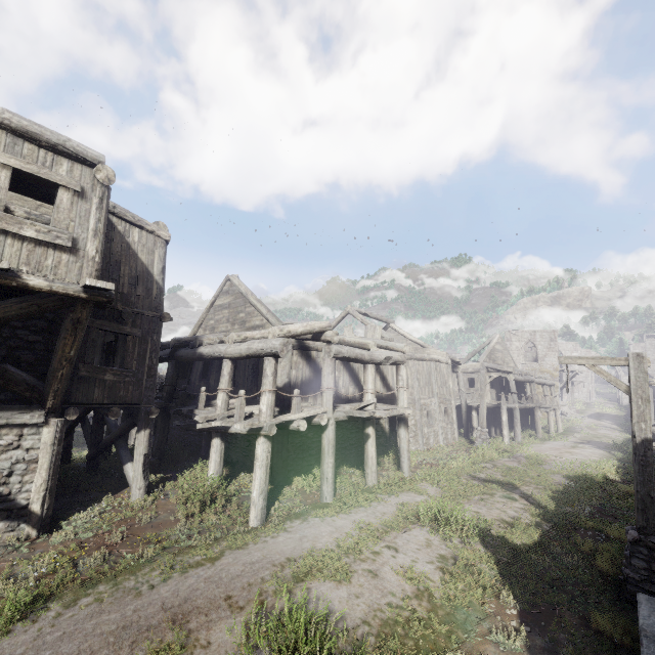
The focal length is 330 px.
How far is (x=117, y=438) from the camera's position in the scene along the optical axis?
421 inches

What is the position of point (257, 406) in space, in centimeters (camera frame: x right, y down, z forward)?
(-248, 281, 1160)

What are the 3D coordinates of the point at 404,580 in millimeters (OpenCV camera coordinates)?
(1428, 4680, 6051)

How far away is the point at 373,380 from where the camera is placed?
12477 millimetres

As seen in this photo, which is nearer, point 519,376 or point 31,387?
point 31,387

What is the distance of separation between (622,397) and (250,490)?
68163mm

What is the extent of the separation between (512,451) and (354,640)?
18.3m

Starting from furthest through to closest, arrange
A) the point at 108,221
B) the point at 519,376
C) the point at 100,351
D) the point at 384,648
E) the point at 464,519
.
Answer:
the point at 519,376 → the point at 100,351 → the point at 108,221 → the point at 464,519 → the point at 384,648

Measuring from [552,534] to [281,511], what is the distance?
7304 mm

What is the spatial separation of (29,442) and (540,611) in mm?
11150

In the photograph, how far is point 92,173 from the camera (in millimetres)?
7109

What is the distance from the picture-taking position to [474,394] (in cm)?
2566

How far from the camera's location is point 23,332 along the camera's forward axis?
7648 mm

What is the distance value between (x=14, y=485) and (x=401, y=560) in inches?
342

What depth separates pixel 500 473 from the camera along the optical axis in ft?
45.8

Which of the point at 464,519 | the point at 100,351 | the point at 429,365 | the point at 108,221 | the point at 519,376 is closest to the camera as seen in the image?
the point at 464,519

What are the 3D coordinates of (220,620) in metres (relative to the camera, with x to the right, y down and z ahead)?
(-1.66, 4.54, 5.07)

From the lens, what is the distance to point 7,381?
23.1 feet

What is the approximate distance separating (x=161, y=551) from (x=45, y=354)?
5.34 m

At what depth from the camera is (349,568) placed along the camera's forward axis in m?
6.51

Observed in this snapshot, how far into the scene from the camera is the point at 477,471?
13633 millimetres

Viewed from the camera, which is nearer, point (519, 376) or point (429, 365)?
point (429, 365)
